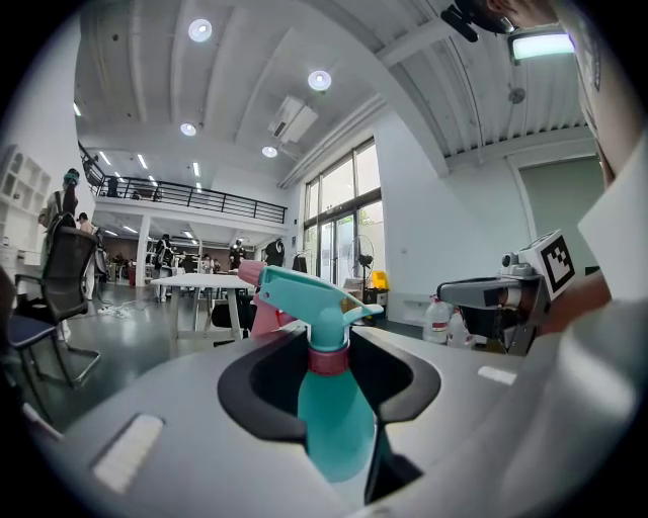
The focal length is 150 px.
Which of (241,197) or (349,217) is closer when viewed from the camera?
(349,217)

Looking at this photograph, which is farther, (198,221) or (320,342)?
(198,221)

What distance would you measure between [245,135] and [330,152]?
3457 millimetres

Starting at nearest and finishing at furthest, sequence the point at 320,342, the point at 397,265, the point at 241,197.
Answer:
the point at 320,342 → the point at 397,265 → the point at 241,197

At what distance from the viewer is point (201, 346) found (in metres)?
1.176

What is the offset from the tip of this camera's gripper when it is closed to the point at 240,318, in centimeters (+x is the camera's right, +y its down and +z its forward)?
(-69.7, 44.3, 97.1)

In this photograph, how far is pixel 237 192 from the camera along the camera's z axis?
5.235m

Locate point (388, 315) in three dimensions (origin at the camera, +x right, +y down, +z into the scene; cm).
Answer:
(107.3, 102.9, 246.7)

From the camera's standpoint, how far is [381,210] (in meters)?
3.233

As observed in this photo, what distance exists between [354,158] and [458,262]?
145.60 inches

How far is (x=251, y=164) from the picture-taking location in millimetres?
5485

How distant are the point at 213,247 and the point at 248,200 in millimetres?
3663

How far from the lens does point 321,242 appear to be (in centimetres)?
487.2

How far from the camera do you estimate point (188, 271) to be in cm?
331.0

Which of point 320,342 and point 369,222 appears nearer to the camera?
point 320,342

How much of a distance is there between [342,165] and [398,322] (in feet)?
14.835

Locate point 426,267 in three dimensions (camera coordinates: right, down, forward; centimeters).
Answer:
(158.3, 17.9, 217.0)

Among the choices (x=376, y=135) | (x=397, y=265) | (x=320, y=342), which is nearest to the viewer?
(x=320, y=342)

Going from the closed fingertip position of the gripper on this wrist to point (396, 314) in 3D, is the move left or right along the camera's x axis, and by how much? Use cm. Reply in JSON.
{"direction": "right", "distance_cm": 116.4}

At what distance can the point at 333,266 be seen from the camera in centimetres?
430.5

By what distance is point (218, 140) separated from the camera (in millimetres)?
4507

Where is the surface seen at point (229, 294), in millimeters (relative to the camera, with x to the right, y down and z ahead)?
(-580, 231, 808)

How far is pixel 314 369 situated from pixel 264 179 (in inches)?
285.56

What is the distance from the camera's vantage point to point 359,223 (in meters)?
3.696

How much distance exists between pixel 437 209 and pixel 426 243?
0.567 meters

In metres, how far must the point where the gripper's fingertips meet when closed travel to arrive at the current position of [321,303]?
0.022

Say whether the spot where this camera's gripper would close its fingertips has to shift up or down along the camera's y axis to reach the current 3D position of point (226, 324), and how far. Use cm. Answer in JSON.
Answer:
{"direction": "down", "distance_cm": 51.7}
